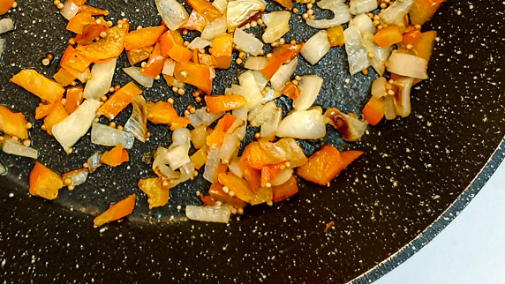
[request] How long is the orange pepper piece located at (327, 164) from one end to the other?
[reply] ~2.4 cm.
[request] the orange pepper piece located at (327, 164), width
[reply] ~1.2 cm.
